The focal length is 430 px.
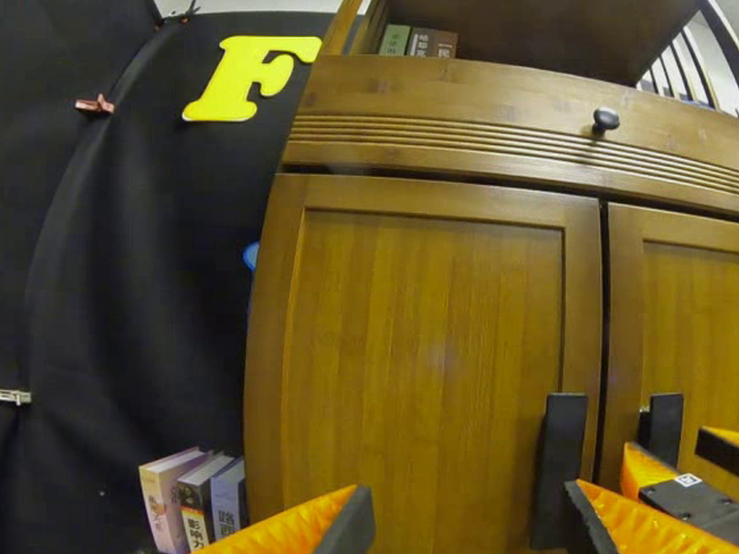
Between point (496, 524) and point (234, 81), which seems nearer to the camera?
point (496, 524)

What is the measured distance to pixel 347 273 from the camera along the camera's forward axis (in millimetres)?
340

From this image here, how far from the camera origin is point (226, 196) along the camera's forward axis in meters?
0.834

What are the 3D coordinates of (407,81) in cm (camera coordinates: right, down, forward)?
(2.8, -22.0, 37.8)

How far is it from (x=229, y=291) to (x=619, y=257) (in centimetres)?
68.9

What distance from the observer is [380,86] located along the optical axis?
379mm

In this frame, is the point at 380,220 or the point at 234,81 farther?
the point at 234,81

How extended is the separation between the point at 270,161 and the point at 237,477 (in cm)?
67.7

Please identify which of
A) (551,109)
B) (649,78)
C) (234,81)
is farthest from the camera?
(234,81)

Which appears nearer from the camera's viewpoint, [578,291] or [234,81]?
[578,291]

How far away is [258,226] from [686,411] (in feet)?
2.562

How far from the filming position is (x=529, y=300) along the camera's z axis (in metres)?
0.319

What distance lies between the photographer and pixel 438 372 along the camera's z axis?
12.53 inches

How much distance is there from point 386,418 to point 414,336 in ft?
0.254

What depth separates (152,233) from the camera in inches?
31.94

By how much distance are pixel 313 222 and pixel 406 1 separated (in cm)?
65.1

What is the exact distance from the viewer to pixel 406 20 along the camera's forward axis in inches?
28.49

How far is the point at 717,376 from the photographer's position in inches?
10.93

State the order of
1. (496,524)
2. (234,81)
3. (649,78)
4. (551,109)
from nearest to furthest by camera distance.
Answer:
(496,524), (551,109), (649,78), (234,81)

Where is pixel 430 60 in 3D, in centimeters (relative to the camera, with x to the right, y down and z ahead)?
(5.1, -25.6, 38.5)

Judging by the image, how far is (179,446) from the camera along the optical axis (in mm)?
730

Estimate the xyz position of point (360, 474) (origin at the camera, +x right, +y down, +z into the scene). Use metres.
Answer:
(-0.015, 0.179, 0.309)

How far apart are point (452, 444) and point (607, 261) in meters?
0.217
